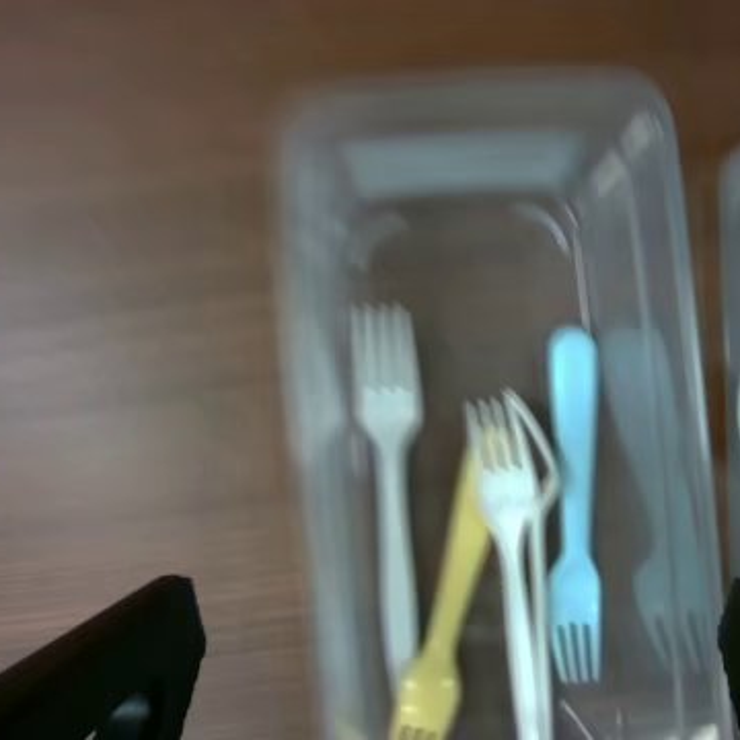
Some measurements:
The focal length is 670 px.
how much do we shift the wrist sideways to center the fingers on the long fork @ (387, 377)
In centimeters, please. No need to be exact. Return JSON. Positive means right.
=> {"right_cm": -4}
how much do we shift the wrist sideways to center the fingers on the fork container @ (488, 212)
In centimeters, please. No need to be exact. Return JSON. Positive means right.
=> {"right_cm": 1}
From the camera, how far is the long fork @ (387, 377)? In centimeters, please. No need to be exact. Return JSON.
=> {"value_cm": 31}
Quick check: fingertips to the fork container @ (488, 212), along the approach axis, how far? In centimeters, please. No need to be exact. Return JSON.
=> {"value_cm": 25}
